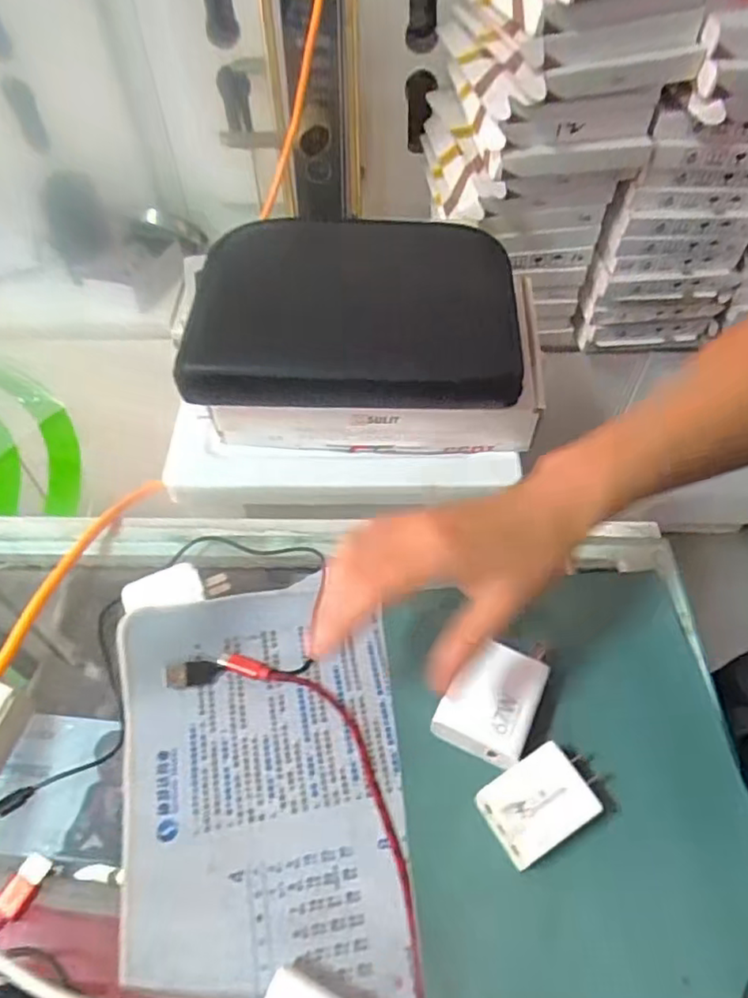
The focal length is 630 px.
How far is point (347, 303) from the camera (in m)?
0.488
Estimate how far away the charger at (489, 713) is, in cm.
35.6
